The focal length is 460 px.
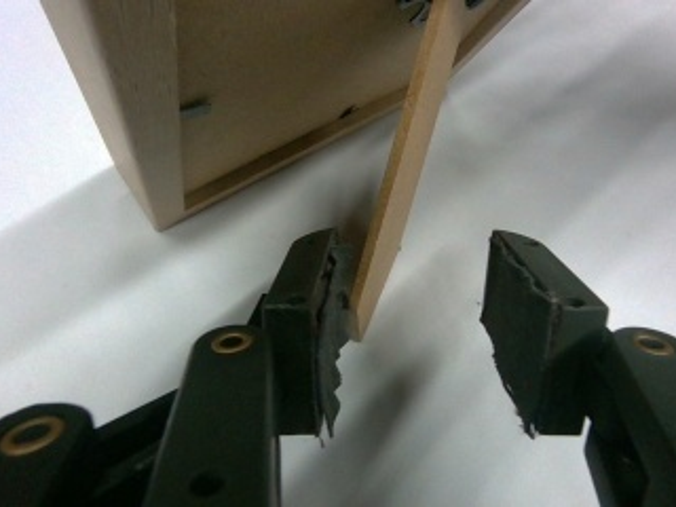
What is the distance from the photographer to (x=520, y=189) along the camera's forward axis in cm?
15.8

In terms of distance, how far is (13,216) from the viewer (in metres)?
0.142

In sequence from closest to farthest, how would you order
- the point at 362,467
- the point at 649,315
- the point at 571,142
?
1. the point at 362,467
2. the point at 649,315
3. the point at 571,142

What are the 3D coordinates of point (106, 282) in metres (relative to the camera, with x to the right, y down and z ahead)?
(-0.065, 0.008, 0.133)

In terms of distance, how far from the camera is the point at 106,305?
130mm

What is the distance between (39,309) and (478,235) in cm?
12.9

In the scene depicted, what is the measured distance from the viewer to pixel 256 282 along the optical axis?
13.6cm

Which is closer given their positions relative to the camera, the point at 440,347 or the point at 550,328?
the point at 550,328

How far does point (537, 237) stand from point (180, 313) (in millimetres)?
114

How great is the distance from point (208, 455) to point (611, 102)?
0.205 m

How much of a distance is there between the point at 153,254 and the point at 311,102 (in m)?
0.064

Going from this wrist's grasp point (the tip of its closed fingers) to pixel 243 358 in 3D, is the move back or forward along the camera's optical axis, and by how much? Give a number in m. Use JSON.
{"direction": "back", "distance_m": 0.049}

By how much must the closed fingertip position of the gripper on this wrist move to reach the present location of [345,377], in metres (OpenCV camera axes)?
(-0.016, 0.026, 0.011)

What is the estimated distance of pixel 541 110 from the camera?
0.178 meters

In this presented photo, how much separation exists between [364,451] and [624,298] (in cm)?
9.5

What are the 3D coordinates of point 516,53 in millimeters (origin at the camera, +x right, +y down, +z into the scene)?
(78, -88, 195)

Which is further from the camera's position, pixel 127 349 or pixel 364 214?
pixel 364 214

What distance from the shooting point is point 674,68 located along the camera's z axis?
0.198 meters

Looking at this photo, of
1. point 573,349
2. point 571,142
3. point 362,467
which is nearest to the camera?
point 573,349

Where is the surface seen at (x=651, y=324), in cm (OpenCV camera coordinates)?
(9.8, 2.2, 13.6)

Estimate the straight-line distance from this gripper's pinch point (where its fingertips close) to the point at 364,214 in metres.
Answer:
0.043

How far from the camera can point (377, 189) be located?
6.08 inches

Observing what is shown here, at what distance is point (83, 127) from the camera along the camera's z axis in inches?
6.29

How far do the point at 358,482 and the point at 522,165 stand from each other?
120 millimetres

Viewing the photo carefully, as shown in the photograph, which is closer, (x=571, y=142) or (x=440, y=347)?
(x=440, y=347)

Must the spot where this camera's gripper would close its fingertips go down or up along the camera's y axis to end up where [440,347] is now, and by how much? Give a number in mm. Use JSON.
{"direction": "down", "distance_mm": 19}

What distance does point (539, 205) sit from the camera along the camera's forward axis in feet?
0.510
